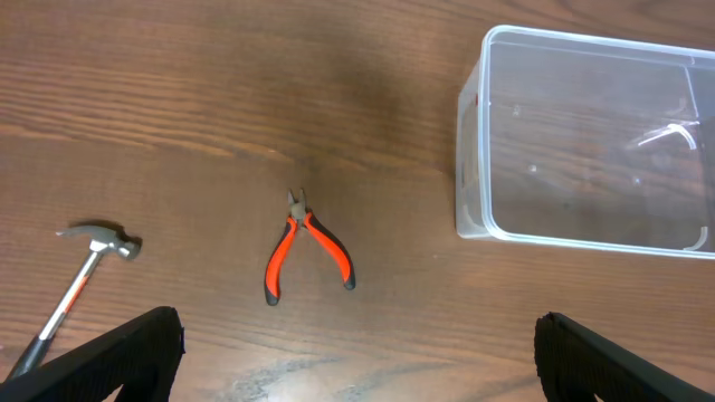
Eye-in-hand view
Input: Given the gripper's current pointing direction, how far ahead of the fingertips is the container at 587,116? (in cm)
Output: approximately 34.0 cm
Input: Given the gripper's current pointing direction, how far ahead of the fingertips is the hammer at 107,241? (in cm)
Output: approximately 20.1 cm
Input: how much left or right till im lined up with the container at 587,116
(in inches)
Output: right by 10.2 in
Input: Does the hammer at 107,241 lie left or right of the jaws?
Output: left
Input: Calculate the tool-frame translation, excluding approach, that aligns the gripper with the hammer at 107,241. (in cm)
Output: left by 22.5 cm, then down by 10.2 cm
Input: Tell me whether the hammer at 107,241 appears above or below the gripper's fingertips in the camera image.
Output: above
